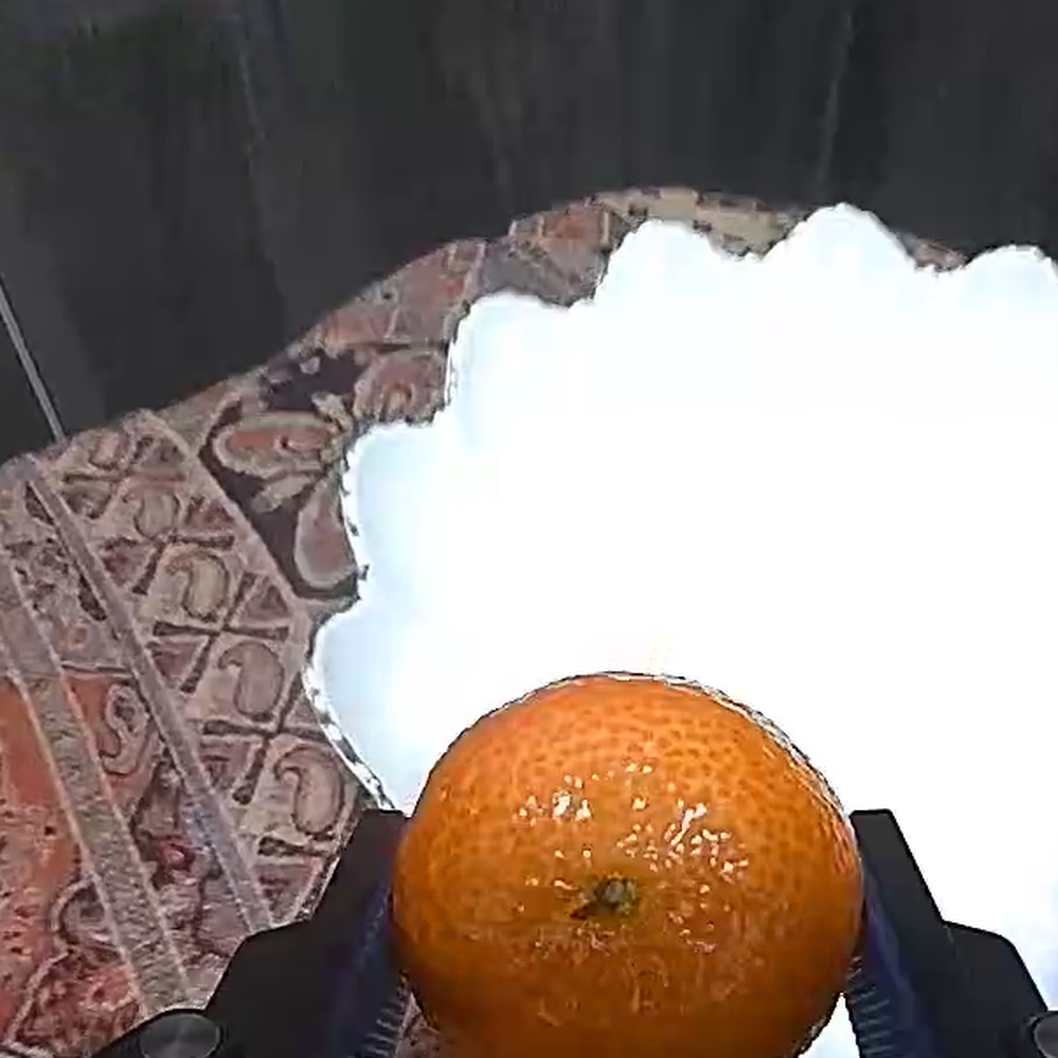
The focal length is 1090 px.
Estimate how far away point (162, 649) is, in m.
0.310
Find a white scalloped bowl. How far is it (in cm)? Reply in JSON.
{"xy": [983, 545], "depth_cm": 33.4}
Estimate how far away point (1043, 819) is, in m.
0.283
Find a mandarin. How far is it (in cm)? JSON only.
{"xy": [621, 877], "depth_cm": 9.0}
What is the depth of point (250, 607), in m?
0.322
